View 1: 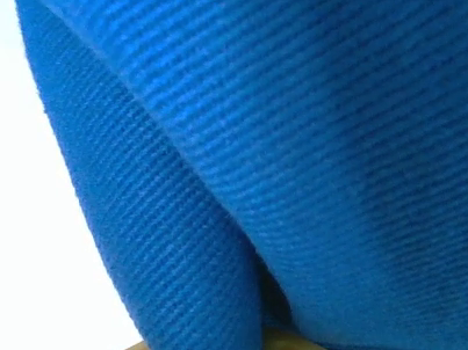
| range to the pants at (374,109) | 6 cm. |
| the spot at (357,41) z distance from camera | 6 cm. |
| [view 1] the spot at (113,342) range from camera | 15 cm. |
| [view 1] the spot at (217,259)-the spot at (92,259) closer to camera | The spot at (217,259). |
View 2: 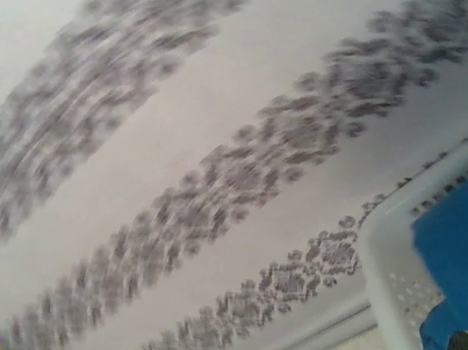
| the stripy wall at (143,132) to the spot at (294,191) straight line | 13 cm. |
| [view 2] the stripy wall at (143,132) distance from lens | 34 cm. |
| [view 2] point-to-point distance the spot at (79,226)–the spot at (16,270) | 9 cm. |
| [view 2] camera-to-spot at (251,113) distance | 33 cm. |
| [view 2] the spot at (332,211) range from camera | 40 cm. |
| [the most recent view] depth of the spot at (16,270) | 42 cm. |
